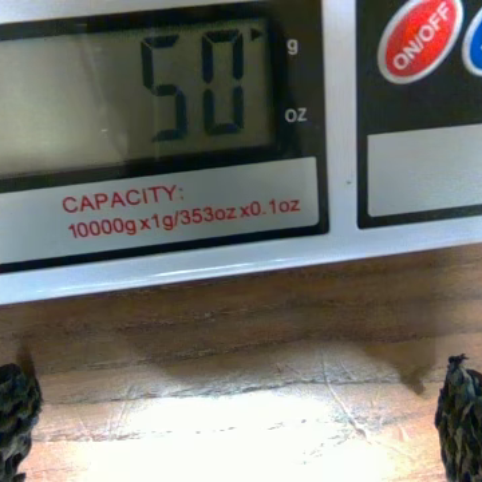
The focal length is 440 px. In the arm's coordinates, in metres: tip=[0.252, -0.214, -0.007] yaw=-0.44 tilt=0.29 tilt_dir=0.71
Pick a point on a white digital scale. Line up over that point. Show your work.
White digital scale: at (122, 145)
Spot straight below the gripper: (232, 378)
Error right in the picture ≈ -0.020 m
Error up in the picture ≈ 0.052 m
Picture right, in the arm's axes = (cos(yaw), sin(yaw)) = (cos(-0.44), sin(-0.44)) = (0.905, -0.426)
Picture up, in the arm's axes = (-sin(yaw), cos(yaw)) = (0.426, 0.905)
Move = error right × picture right + error up × picture up = -0.020 × (0.905, -0.426) + 0.052 × (0.426, 0.905) = (0.004, 0.056) m
Target = tip + move = (0.252, -0.214) + (0.004, 0.056) = (0.256, -0.158) m
Distance to move = √(0.004² + 0.056²) = 0.056 m
Already lined up (within 0.02 m)? 0.056 ≥ 0.02, so no
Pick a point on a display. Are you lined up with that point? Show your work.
Display: at (83, 101)
Spot straight below the gripper: (232, 378)
Error right in the picture ≈ -0.026 m
Error up in the picture ≈ 0.060 m
Picture right, in the arm's axes = (cos(yaw), sin(yaw)) = (cos(-0.44), sin(-0.44)) = (0.905, -0.426)
Picture up, in the arm's axes = (-sin(yaw), cos(yaw)) = (0.426, 0.905)
Move = error right × picture right + error up × picture up = -0.026 × (0.905, -0.426) + 0.060 × (0.426, 0.905) = (0.002, 0.065) m
Target = tip + move = (0.252, -0.214) + (0.002, 0.065) = (0.254, -0.149) m
Distance to move = √(0.002² + 0.065²) = 0.065 m
Lined up (within 0.02 m)? 0.065 ≥ 0.02, so no
